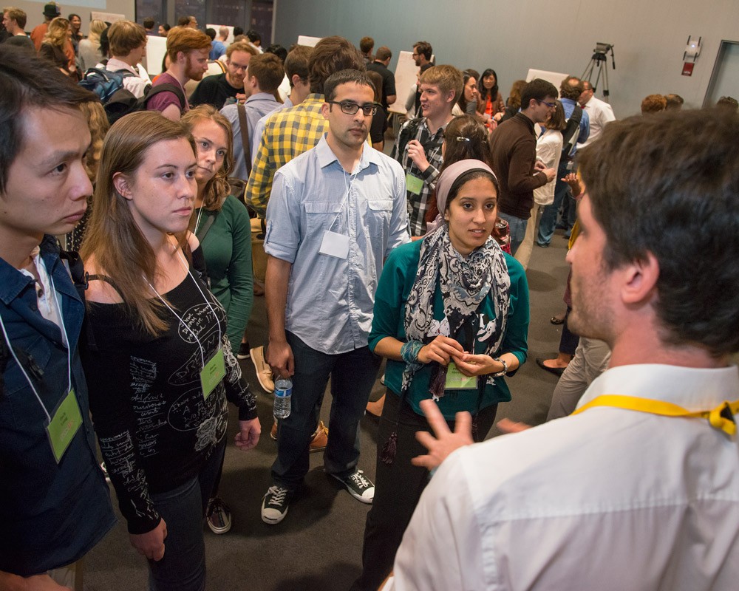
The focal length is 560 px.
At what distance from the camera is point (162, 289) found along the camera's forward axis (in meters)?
1.42

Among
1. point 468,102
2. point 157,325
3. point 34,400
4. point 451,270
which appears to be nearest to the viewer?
point 34,400

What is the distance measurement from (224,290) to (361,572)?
1285mm

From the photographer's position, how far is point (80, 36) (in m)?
9.03

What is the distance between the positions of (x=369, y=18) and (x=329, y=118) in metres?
12.8

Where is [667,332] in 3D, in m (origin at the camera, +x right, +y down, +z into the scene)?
(0.42, 0.05, 0.78)

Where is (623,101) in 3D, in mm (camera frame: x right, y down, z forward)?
(4052, -3096, 8914)

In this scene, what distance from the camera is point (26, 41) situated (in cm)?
489

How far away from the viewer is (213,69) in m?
6.52

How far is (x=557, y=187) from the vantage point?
635 cm

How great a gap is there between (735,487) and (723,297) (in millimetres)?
256

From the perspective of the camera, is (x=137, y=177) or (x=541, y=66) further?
(x=541, y=66)

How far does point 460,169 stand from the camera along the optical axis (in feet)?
6.17

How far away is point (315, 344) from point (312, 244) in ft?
1.30

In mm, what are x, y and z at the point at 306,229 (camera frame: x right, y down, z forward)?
(-241, -252, 2129)

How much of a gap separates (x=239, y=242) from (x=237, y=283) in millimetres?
170

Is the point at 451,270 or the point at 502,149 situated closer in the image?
the point at 451,270

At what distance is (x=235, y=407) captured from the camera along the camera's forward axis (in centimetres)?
326

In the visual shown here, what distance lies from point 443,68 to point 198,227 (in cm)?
218

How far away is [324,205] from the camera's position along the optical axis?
2107 millimetres

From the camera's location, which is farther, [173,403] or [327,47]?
[327,47]

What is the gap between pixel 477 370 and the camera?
171 cm

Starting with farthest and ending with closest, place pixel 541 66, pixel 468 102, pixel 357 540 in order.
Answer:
pixel 541 66 > pixel 468 102 > pixel 357 540
